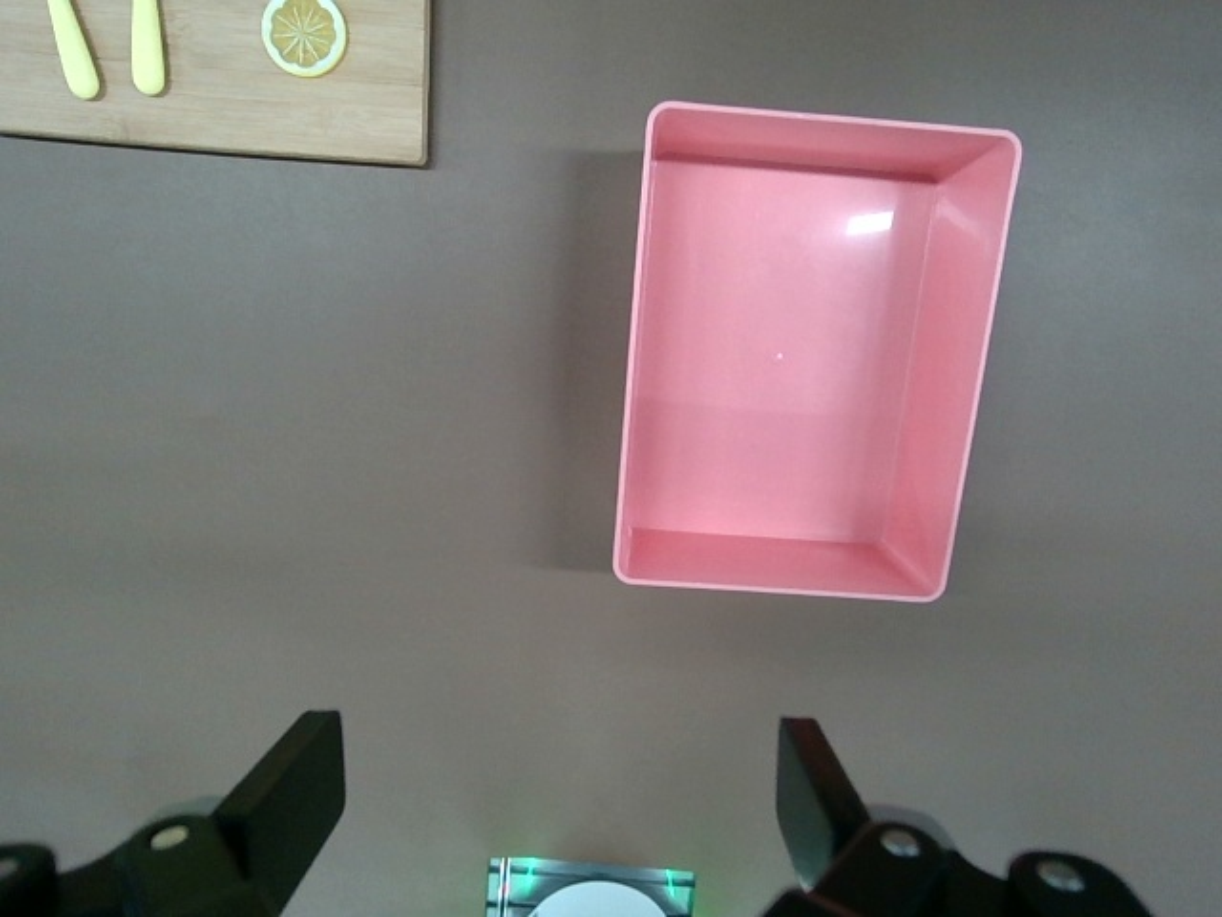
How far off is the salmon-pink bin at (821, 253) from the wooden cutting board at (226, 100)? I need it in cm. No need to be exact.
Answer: about 45 cm
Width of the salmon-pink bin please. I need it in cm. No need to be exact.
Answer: about 25 cm
